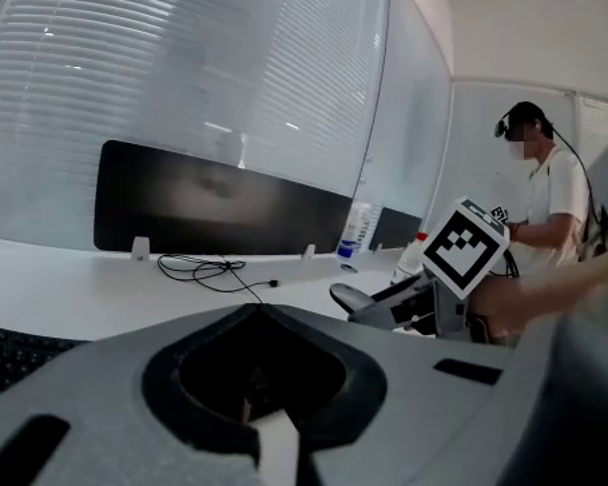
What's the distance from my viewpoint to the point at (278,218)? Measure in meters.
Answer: Around 0.587 meters.
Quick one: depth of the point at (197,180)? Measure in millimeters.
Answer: About 384 millimeters from the camera.
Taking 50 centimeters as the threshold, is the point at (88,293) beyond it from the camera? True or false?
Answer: false
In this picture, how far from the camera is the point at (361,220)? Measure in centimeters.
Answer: Looks like 84.2 centimeters.
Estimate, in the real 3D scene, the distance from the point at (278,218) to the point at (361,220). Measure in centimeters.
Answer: roughly 40.2 centimeters
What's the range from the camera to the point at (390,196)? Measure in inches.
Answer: Roughly 42.5 inches.
